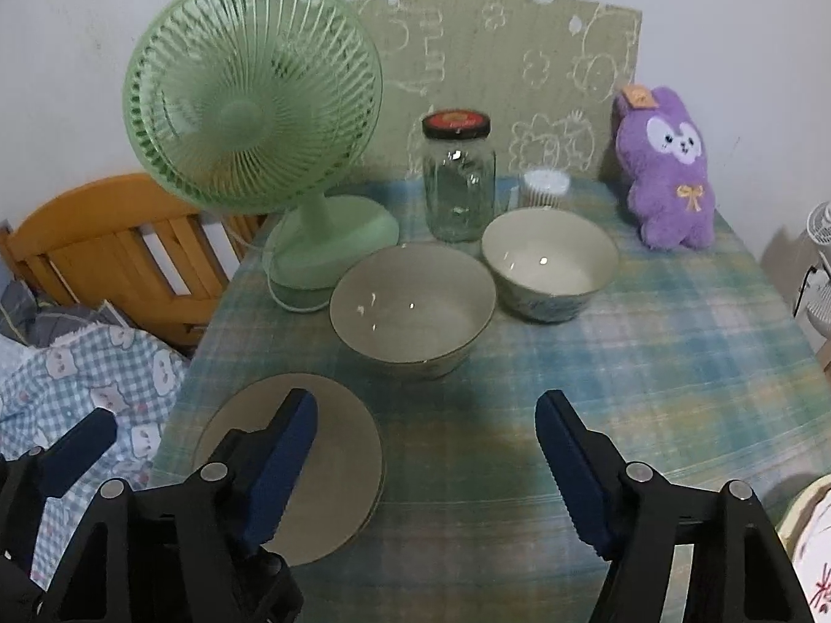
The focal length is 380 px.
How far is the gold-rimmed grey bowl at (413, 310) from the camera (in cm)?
30.9
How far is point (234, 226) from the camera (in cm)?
54.2
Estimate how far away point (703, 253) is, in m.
0.40
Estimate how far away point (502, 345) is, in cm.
32.9
